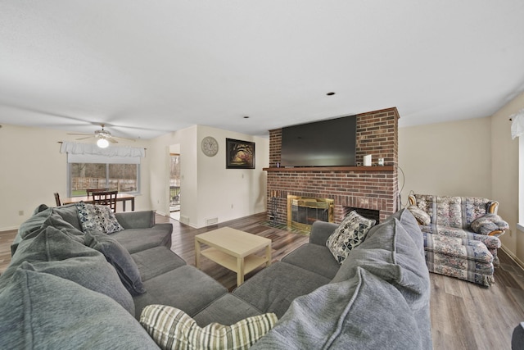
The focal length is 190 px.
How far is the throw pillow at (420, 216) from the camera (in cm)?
263.9
